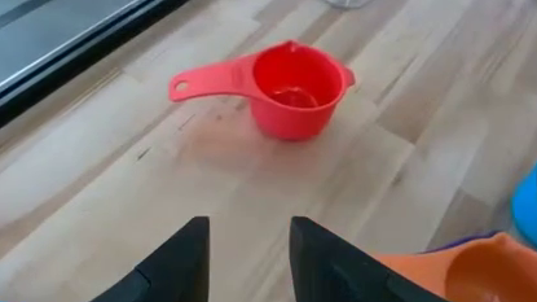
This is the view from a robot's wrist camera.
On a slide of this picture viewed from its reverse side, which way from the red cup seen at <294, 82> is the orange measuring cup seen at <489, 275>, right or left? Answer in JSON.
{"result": "left"}
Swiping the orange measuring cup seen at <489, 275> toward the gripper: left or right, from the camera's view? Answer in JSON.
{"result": "left"}
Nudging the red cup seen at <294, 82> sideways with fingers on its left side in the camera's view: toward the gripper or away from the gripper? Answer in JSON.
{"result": "away from the gripper"}
